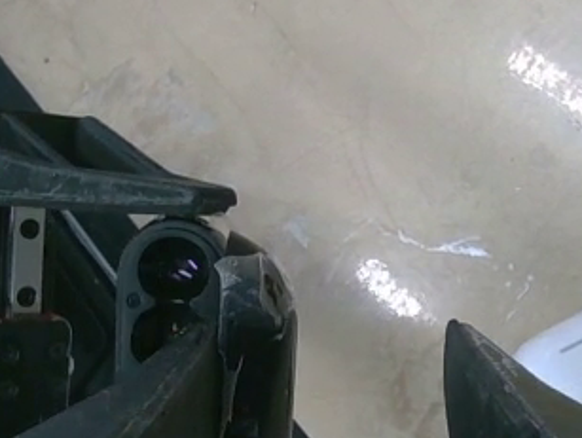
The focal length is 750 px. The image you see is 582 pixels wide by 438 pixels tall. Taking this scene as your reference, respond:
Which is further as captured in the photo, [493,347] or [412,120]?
[412,120]

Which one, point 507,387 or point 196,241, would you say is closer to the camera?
point 507,387

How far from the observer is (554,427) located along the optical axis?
87 mm

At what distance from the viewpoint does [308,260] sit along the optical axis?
1.244ft

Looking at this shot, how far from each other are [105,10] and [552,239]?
1.122 feet

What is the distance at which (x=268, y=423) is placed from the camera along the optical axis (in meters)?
0.14

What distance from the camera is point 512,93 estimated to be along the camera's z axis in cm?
33.4

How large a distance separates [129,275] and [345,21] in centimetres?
27.4

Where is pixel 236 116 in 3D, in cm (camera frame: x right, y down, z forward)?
(-3.1, -5.7, 42.7)

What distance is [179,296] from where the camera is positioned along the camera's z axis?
157mm

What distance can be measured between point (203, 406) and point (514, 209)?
0.23 meters

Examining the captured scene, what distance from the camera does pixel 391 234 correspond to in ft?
1.17

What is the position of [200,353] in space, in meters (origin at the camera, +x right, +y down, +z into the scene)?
(-0.015, 0.022, 0.124)

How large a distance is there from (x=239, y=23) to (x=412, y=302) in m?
0.20

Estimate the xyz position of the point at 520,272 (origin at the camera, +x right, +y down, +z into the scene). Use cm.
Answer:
(9.9, 2.3, 31.6)

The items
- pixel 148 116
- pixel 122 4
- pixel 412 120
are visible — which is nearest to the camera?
pixel 412 120

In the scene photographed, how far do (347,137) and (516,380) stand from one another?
0.928 feet

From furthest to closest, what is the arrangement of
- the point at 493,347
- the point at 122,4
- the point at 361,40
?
the point at 122,4 > the point at 361,40 > the point at 493,347

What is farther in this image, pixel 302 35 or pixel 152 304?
pixel 302 35

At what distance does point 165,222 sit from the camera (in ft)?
0.51

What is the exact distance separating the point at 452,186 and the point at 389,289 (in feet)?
0.18

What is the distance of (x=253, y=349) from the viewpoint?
138mm

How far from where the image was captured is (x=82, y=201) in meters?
0.16
